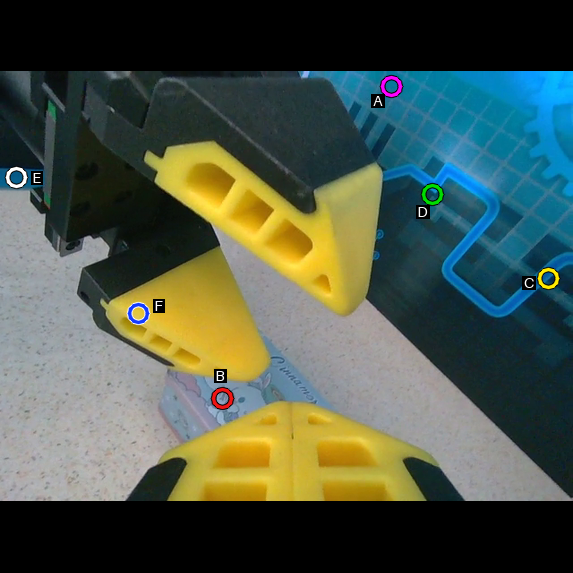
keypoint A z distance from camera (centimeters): 62.1
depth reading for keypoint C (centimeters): 52.0
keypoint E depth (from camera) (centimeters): 58.1
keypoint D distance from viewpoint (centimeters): 61.0
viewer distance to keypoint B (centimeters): 34.4
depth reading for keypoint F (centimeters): 12.7
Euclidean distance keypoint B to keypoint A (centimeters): 60.0
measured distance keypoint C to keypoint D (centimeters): 22.2
